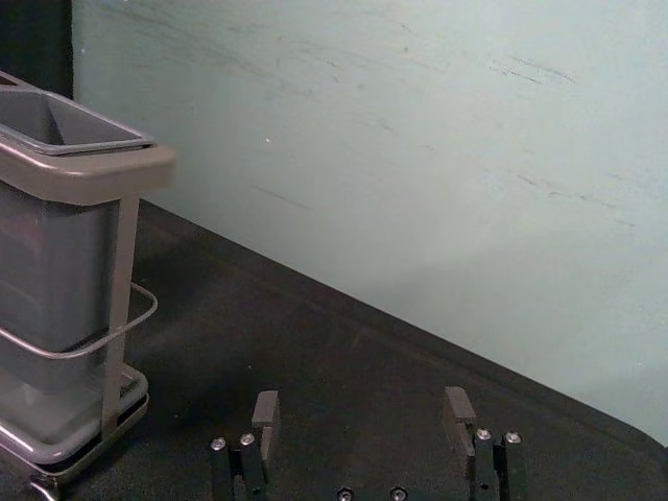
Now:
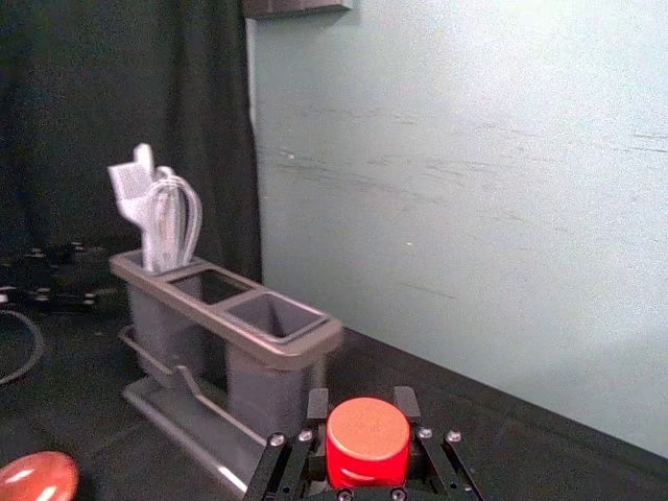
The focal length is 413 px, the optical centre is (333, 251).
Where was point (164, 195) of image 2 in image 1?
out of view
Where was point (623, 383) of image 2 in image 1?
[451, 303]
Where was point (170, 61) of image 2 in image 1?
out of view
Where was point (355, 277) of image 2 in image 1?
[197, 173]
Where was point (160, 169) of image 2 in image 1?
out of view
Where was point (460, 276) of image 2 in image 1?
[319, 184]
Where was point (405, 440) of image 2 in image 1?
on the gripper
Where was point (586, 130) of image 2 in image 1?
[473, 42]
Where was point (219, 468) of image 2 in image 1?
out of view
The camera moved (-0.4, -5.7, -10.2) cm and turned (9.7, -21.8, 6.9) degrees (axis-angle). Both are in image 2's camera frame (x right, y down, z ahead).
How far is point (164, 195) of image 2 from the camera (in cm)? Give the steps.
In image 1: out of view, so can't triangulate
Depth ≈ 36.2 cm
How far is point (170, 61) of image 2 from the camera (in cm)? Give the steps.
In image 1: out of view, so can't triangulate
Depth ≈ 87.7 cm
